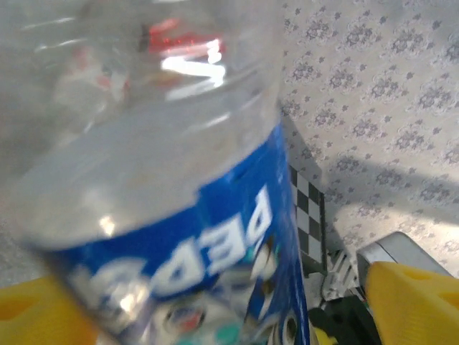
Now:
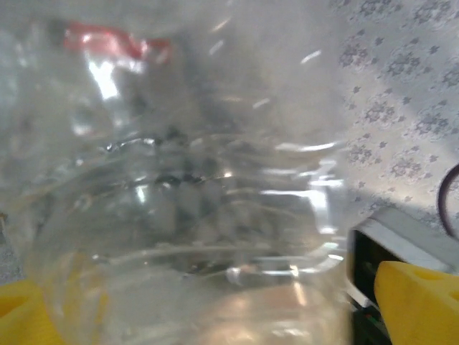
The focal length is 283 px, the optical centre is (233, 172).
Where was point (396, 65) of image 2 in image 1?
[455, 49]
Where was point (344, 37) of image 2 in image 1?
[398, 23]
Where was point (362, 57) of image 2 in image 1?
[417, 42]
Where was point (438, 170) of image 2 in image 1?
out of view
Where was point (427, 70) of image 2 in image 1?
out of view
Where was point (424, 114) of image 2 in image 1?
out of view
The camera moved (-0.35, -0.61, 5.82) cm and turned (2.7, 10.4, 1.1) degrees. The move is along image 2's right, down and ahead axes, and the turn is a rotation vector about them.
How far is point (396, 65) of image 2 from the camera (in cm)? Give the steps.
In image 1: (455, 49)
Lens distortion: small
With the camera's turn undone = (455, 49) rotated by (-2.7, -10.4, -1.1) degrees = (377, 74)
Disparity in x = 377 − 396 = -19 px
Pixels from centre = 377 − 233 = 144 px
Depth = (focal length × move right − pixels from centre × move ahead) ÷ disparity = (283 × (-0.35) − 144 × 5.82) ÷ (-19) = (-99.05 − 838.08) ÷ (-19) = -937.13 ÷ (-19) = 49.3 cm
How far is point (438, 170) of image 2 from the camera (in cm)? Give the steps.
In image 1: out of view, so can't triangulate
Depth by eye ≈ 50.4 cm
